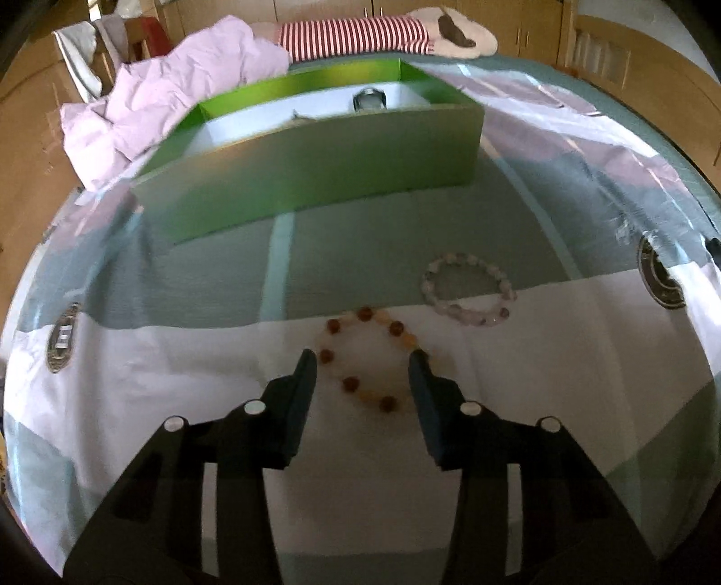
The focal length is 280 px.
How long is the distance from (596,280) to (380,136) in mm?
190

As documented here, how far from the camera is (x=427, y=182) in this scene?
208 mm

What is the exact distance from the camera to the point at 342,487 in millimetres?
102

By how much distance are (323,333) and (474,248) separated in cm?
11.2

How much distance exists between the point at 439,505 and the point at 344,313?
113 millimetres

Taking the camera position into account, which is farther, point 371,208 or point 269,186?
point 371,208

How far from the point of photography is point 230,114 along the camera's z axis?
281mm

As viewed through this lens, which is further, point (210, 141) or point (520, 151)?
point (210, 141)

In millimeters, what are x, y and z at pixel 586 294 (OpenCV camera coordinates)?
(157, 6, 146)

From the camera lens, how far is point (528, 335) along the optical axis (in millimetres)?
136

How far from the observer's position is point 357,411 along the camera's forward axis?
0.405ft

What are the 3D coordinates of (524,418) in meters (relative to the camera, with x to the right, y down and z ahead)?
(0.083, 0.067, 0.111)

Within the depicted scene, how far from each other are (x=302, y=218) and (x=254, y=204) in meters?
0.039

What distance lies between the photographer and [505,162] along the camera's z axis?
0.772ft

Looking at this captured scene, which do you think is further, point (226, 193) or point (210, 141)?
point (210, 141)

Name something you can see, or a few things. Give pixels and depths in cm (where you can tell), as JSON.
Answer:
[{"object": "amber-and-brown bead bracelet", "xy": [367, 360]}, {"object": "pale pink bead bracelet", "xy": [469, 288]}, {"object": "striped bedsheet", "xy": [563, 360], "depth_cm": 12.4}]

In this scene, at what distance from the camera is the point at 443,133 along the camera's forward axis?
17.2cm

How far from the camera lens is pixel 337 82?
0.926 ft
